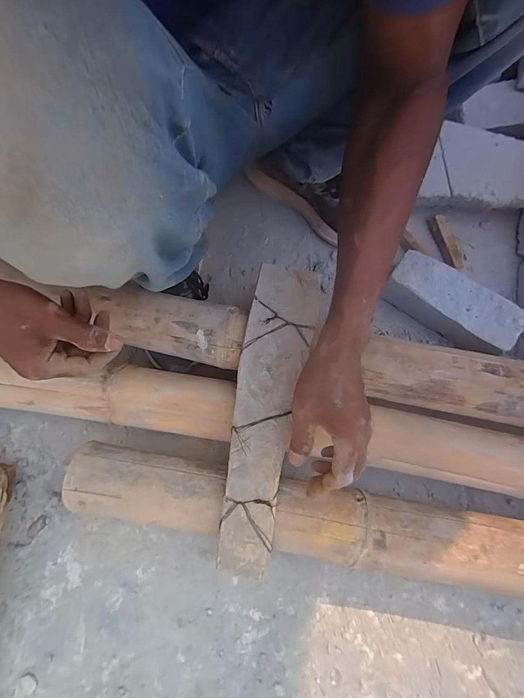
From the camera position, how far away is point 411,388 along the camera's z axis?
1.377 ft

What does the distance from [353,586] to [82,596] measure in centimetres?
39.4

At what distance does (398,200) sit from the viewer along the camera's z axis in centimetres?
31.0

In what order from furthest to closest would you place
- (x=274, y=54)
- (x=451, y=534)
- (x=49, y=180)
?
(x=451, y=534), (x=274, y=54), (x=49, y=180)

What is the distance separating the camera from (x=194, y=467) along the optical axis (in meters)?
0.44

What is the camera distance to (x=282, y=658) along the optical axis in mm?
473

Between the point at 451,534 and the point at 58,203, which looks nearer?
the point at 58,203

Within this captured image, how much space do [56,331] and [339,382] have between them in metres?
0.27

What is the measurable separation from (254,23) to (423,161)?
19.2 cm

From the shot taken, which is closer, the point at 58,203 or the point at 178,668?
the point at 58,203

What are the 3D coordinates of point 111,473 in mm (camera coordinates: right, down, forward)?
(-188, 155, 427)

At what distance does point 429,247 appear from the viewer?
0.59 meters

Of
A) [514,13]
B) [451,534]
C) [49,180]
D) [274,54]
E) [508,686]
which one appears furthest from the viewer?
[508,686]

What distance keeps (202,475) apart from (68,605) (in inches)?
12.11

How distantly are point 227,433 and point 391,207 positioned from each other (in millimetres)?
331

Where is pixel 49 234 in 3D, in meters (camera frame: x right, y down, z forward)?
(-0.095, -0.051, 0.150)

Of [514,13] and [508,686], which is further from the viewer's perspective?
[508,686]

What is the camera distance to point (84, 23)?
0.11 metres

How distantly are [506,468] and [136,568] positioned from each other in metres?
0.52

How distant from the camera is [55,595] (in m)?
0.51

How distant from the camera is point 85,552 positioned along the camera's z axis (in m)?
0.52

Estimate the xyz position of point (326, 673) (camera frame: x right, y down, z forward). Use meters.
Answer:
(0.088, 0.439, 0.467)

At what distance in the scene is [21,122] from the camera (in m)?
0.12
